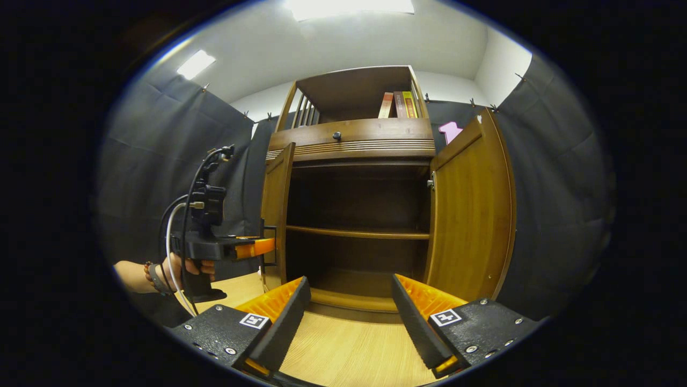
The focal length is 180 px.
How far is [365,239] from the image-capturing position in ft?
2.758

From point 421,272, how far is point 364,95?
102.1 cm

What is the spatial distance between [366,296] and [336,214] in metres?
0.473

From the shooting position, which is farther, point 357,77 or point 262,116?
point 262,116

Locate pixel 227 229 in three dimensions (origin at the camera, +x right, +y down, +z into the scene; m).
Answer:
(-0.863, 0.263, 1.030)

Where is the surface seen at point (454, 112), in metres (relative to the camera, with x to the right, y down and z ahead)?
(0.772, -0.684, 0.875)

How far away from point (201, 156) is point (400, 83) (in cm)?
131.2

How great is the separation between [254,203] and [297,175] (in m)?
0.674

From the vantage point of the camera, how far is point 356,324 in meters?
0.430

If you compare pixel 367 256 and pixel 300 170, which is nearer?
pixel 300 170

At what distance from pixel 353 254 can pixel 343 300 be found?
0.324m

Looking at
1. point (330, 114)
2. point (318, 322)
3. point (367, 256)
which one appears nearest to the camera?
point (318, 322)

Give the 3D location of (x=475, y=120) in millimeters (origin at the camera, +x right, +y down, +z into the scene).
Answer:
(198, -133, 176)

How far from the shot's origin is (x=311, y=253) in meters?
0.903

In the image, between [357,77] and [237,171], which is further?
[237,171]

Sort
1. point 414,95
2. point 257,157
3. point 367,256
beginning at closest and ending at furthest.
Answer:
point 414,95 < point 367,256 < point 257,157

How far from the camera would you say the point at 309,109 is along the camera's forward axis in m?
0.903

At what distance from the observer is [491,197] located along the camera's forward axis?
161 millimetres

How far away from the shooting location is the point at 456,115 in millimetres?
867

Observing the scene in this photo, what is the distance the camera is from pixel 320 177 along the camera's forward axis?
789 millimetres

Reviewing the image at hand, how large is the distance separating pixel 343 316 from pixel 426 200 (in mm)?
554

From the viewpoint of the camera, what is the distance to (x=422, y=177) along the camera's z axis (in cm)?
60.5

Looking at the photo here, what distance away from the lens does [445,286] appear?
0.830 feet
